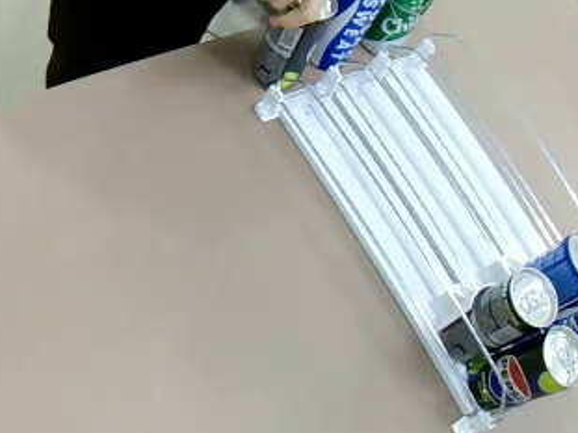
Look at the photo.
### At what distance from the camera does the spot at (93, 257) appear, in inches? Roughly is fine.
21 inches

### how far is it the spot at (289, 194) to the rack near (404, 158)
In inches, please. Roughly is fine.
6 inches

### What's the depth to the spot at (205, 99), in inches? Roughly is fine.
26 inches

